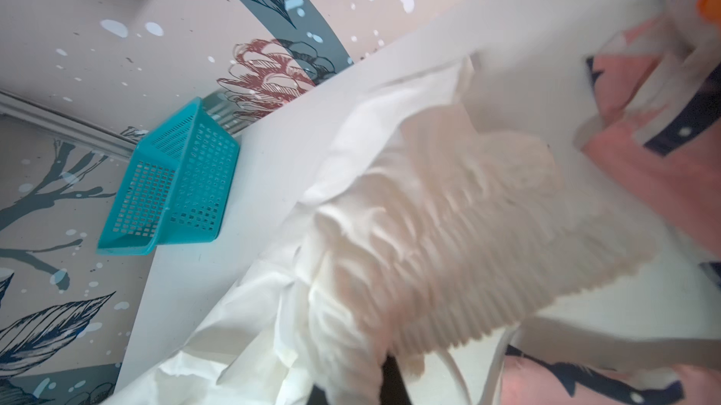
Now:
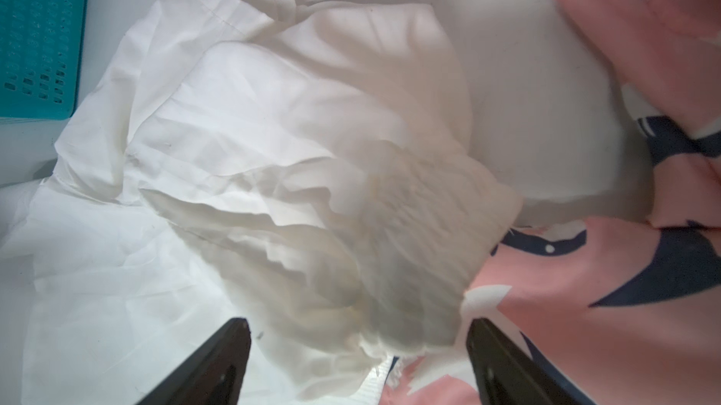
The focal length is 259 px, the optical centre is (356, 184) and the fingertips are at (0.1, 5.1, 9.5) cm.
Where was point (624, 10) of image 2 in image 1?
[651, 169]
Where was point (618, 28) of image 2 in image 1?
[650, 183]
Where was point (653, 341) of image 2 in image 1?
out of view
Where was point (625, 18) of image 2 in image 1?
[653, 175]
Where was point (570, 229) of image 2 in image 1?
[659, 377]
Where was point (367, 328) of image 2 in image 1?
out of view
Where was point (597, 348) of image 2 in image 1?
out of view
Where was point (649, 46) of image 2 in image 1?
[687, 199]
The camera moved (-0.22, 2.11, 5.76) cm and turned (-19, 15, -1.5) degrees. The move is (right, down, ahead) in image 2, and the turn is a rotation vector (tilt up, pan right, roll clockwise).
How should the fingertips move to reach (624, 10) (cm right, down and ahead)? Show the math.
In image 1: (651, 169)
Lens distortion: small, but non-square pixels can throw off triangulation
Depth ≈ 13.8 cm
Right of the camera ≈ 14.4 cm
Down from the camera ≈ -8.7 cm
From the fingertips = (right, down, depth) - fingertips = (14.4, -8.7, 13.8) - (0.1, 5.1, 9.5) = (14.3, -13.8, 4.3) cm
Would closing now pinch that exact spot? no
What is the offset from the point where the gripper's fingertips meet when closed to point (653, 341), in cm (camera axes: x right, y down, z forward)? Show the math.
In image 1: out of view, so can't triangulate
Depth ≈ 11.2 cm
Right of the camera ≈ 12.9 cm
Down from the camera ≈ 6.4 cm
From the fingertips = (right, down, depth) - fingertips = (12.9, 6.4, 11.2) - (0.1, 5.1, 9.5) = (12.8, 1.3, 1.7) cm
Would closing now pinch that exact spot? no
